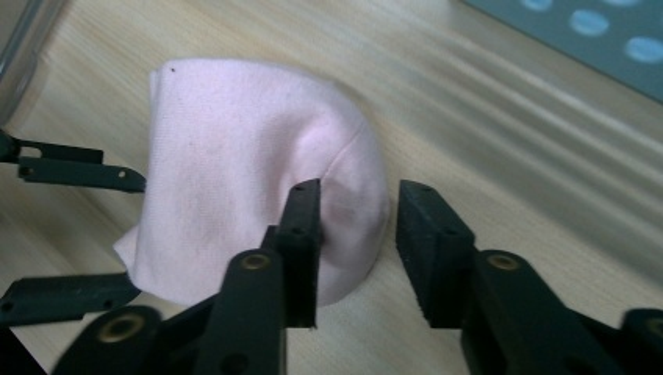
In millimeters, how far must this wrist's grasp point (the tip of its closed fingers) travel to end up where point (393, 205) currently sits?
17

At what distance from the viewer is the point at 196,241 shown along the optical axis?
93 mm

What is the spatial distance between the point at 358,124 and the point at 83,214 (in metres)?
0.145

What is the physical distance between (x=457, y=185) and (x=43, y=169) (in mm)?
140

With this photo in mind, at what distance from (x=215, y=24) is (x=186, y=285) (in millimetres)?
110

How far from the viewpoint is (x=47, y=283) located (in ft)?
0.399

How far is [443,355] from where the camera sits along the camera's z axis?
117mm

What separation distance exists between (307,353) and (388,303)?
0.123 feet

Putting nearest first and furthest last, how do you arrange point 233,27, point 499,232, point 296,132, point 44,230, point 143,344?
point 143,344 → point 296,132 → point 499,232 → point 233,27 → point 44,230

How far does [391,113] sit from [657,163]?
0.082 m

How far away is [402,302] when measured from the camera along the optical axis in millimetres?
121

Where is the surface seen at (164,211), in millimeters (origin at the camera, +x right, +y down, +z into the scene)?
(-45, 7, 92)

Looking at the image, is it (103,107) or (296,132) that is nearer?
(296,132)

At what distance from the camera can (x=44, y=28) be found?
0.172 m

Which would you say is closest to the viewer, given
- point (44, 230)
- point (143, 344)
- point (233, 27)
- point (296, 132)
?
point (143, 344)

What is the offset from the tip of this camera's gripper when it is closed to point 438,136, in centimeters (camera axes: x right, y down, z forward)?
(2.9, -2.4, 0.7)

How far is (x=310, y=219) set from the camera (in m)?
0.074

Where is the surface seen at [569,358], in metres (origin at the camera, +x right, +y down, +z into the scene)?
(0.033, 0.024, 0.047)

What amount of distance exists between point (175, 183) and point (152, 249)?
2.0cm

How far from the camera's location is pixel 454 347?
0.116 meters

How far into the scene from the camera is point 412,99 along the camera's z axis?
12.2cm

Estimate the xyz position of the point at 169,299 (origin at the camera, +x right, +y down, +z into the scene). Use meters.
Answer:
(-0.046, 0.032, 0.096)

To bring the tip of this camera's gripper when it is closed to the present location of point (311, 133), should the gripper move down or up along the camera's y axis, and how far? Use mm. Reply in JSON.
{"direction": "up", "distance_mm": 21}

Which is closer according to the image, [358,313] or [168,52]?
[358,313]

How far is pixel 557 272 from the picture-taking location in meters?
0.108

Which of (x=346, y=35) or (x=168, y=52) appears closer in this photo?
(x=346, y=35)

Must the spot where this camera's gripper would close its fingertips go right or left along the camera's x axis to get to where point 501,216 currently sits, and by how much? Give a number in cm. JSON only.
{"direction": "right", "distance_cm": 4.8}
